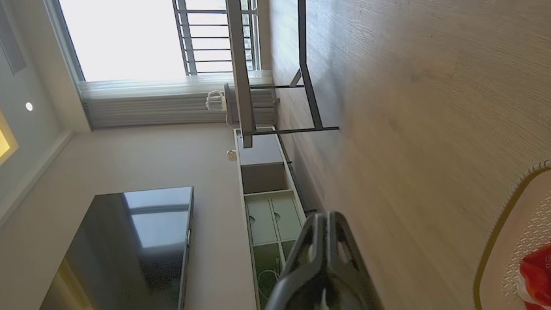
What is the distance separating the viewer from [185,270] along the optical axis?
6.273ft

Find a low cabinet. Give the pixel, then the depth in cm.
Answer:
(268, 216), 187.5 cm

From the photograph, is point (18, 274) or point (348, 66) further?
point (18, 274)

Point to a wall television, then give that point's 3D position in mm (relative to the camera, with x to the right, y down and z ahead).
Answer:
(115, 262), at (-914, 624, 1979)

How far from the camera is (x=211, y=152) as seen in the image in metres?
3.20

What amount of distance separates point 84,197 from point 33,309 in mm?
979

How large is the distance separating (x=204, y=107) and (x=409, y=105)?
304.3 centimetres

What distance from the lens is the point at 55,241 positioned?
7.365 ft

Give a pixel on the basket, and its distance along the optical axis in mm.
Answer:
(499, 242), 381 mm

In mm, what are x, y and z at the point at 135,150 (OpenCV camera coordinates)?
(-1300, -40, 3257)

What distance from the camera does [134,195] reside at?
2.52 m

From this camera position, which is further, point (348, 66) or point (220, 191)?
point (220, 191)

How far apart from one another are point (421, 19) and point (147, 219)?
6.847 ft

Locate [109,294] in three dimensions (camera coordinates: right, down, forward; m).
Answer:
(-0.866, 0.734, 1.790)

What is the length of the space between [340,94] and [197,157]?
194.1 cm

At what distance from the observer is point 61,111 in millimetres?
3475

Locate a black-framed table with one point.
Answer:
[302, 32]

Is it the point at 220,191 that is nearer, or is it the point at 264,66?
the point at 220,191

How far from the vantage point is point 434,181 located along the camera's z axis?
0.79 metres

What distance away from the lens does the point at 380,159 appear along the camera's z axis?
1.12 m

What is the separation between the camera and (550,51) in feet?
1.46
